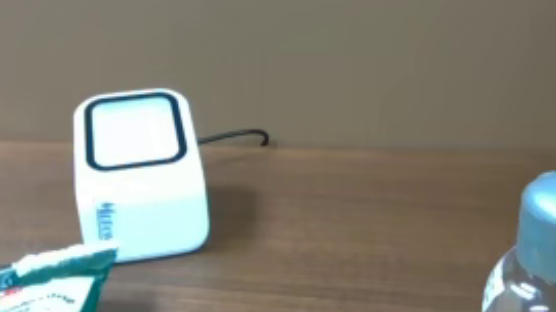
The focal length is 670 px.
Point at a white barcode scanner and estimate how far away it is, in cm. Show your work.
Position in the image: (142, 202)
Endpoints: (74, 183), (202, 167)
Apparent size = sqrt((202 - 74)^2 + (183 - 167)^2) = 129 px
Actual size: about 8.8 cm
Distance = focal length * actual size / apparent size = 670 * 8.8 / 129 = 45.7 cm
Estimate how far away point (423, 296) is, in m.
0.420
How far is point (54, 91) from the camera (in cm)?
65.9
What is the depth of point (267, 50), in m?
0.604
